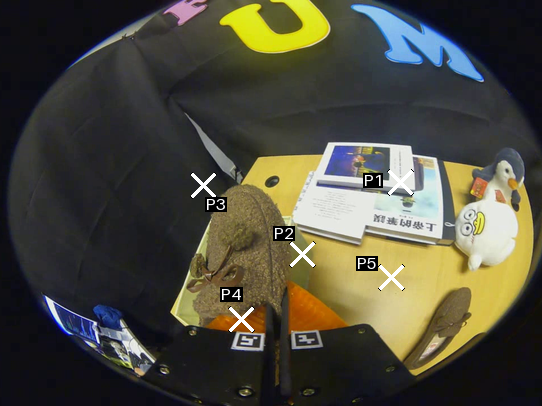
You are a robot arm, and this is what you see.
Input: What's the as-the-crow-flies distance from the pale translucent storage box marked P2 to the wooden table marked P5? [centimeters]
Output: The distance is about 20.4 centimetres.
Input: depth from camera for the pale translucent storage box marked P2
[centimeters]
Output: About 34.5 centimetres.
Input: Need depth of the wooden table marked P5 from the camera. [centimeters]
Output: Roughly 29.8 centimetres.
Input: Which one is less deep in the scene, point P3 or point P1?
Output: point P1
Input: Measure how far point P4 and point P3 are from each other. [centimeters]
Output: Just about 94.7 centimetres.
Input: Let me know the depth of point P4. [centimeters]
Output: It's roughly 8.3 centimetres from the lens.
